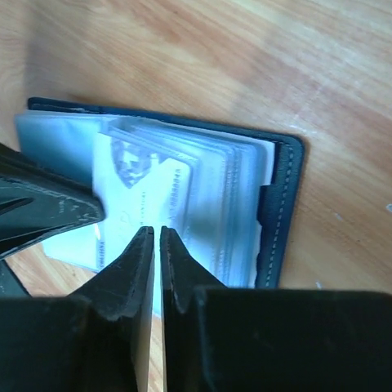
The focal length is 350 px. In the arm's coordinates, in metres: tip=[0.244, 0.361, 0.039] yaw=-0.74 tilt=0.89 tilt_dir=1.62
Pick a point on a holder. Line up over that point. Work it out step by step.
Holder: pixel (280, 204)
Spot straight below the gripper: (183, 218)
Gap right in the picture ≈ 0.048 m
Gap up in the picture ≈ 0.019 m
Picture right, in the arm's axes = (cos(yaw), sin(yaw)) = (cos(-0.74), sin(-0.74)) = (0.738, -0.674)
Picture up, in the arm's axes = (-sin(yaw), cos(yaw)) = (0.674, 0.738)
Move = gap right × picture right + gap up × picture up = 0.048 × (0.738, -0.674) + 0.019 × (0.674, 0.738) = (0.048, -0.018) m
Target = tip + move = (0.244, 0.361) + (0.048, -0.018) = (0.292, 0.343) m
Length of the move = √(0.048² + (-0.018)²) = 0.051 m
Lined up to begin with (within 0.02 m)? 0.051 ≥ 0.02, so no
